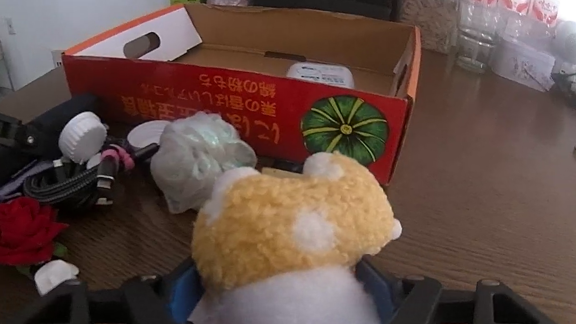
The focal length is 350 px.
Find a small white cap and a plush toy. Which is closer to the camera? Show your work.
Small white cap: at (83, 137), depth ≈ 23.1 cm
Plush toy: at (277, 248), depth ≈ 11.1 cm
Compare the depths: 11.1 < 23.1
Closer: plush toy
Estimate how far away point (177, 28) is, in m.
0.443
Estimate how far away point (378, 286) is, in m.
0.105
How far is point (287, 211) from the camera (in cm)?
11.8
